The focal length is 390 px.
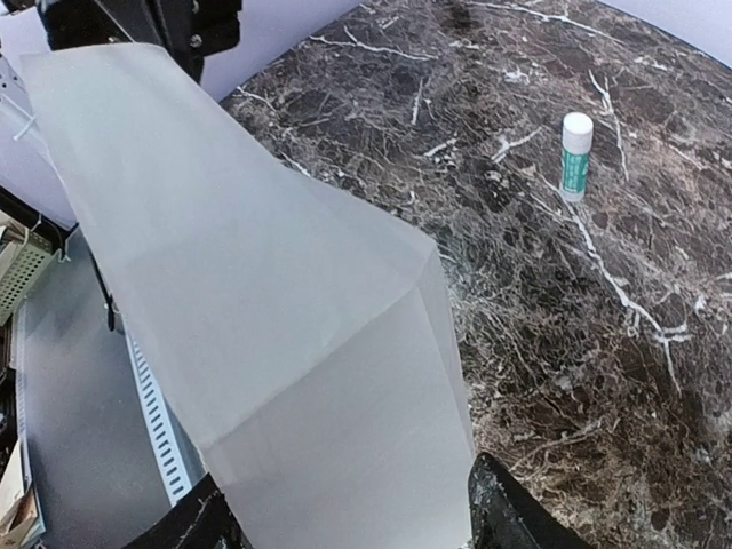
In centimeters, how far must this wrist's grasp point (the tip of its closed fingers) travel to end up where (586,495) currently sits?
22.7

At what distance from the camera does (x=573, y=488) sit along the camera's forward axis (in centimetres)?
21.9

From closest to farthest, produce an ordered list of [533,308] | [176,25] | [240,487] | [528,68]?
1. [240,487]
2. [176,25]
3. [533,308]
4. [528,68]

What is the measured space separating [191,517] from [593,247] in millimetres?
331

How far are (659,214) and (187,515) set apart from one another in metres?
0.382

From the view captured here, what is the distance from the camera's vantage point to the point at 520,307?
0.962 feet

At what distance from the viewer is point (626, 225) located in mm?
282

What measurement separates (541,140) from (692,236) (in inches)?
6.95

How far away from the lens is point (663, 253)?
10.18 inches

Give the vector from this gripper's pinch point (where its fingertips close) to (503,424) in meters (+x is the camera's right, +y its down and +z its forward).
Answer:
(0.109, 0.058, 0.167)

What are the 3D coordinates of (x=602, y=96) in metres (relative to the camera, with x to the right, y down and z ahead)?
(0.273, -0.198, 0.344)

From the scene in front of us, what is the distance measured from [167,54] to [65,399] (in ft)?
1.868

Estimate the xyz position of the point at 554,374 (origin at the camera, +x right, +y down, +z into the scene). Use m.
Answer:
(0.149, 0.074, 0.261)

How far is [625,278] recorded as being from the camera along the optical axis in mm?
266

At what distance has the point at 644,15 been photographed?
370 mm

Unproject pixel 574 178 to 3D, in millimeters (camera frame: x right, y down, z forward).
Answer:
(182, -80, 283)

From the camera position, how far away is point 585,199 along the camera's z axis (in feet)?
1.009

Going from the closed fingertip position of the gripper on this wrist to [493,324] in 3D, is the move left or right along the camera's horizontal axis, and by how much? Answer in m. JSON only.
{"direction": "right", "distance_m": 0.109}

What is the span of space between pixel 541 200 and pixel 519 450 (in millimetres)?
214

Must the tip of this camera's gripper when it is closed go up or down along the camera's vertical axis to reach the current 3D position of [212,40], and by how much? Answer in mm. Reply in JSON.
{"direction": "up", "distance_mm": 180}

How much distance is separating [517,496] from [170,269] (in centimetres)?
9.1

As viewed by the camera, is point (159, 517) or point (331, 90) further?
point (331, 90)

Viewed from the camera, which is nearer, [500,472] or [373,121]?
[500,472]

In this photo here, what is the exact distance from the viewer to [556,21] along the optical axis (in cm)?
42.0

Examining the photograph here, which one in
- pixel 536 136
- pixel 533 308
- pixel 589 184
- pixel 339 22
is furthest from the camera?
pixel 339 22

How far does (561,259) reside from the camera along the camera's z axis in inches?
11.62

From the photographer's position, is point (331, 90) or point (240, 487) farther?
point (331, 90)
